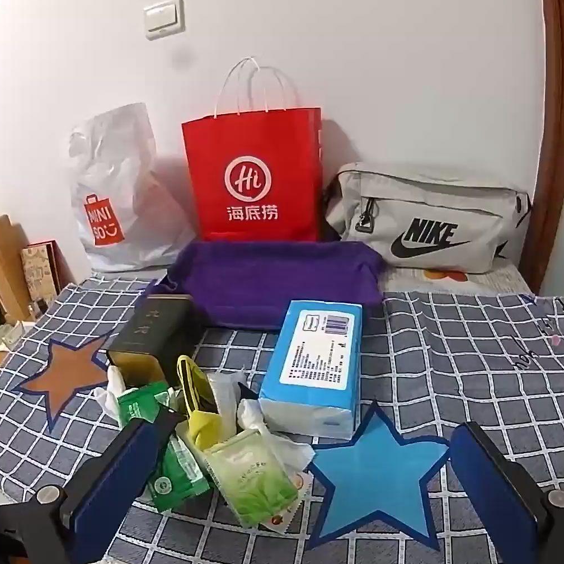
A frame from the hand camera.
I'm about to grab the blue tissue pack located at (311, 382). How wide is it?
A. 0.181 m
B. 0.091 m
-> B.
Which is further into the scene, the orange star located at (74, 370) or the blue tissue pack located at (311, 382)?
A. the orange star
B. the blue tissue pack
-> A.
